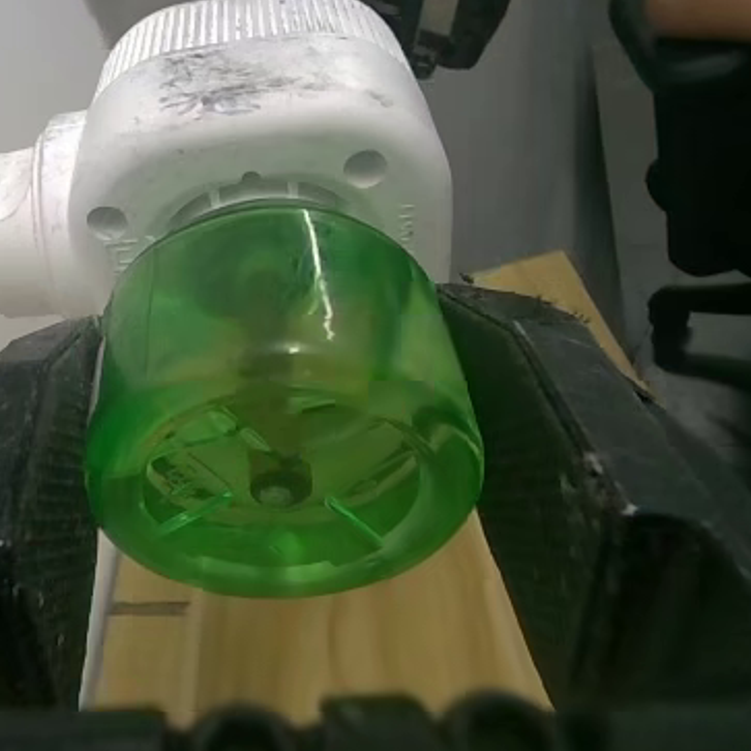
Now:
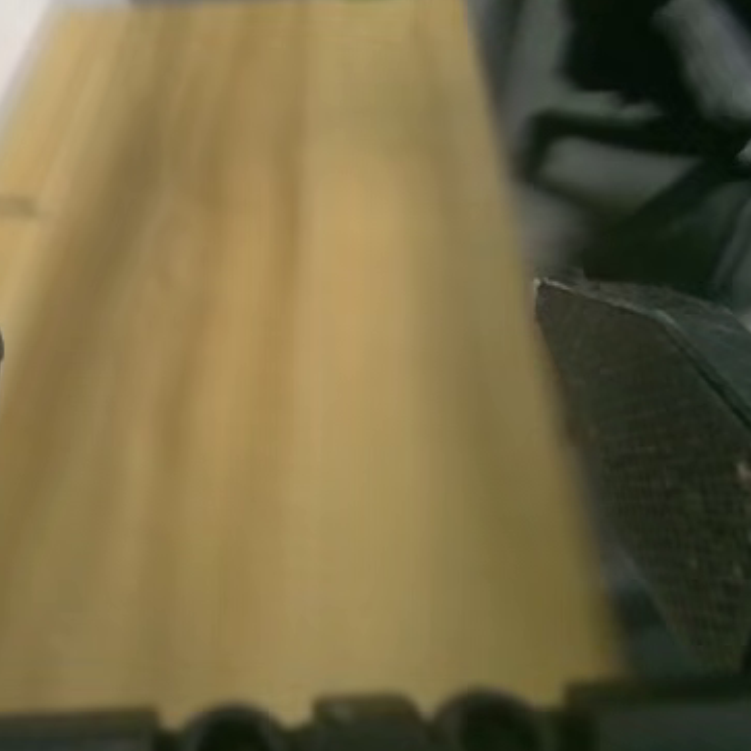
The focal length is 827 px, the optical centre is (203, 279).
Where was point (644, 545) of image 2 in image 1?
on the gripper
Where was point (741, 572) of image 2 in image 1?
on the gripper
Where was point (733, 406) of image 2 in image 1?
on the gripper
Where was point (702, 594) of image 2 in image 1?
on the gripper
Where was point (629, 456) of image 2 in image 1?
on the gripper
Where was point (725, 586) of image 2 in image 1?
on the gripper
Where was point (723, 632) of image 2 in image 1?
on the gripper
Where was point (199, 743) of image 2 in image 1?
on the gripper
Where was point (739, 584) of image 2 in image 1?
on the gripper
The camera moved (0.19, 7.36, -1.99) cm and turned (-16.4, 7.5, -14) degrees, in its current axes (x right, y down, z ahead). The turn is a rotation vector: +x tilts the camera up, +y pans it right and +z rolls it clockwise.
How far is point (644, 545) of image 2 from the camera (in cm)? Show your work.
Same point in image 1: it moves with the camera, so can't triangulate
Depth by eye ≈ 8.0 cm
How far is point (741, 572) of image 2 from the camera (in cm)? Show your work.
Same point in image 1: it moves with the camera, so can't triangulate
Depth by eye ≈ 6.7 cm
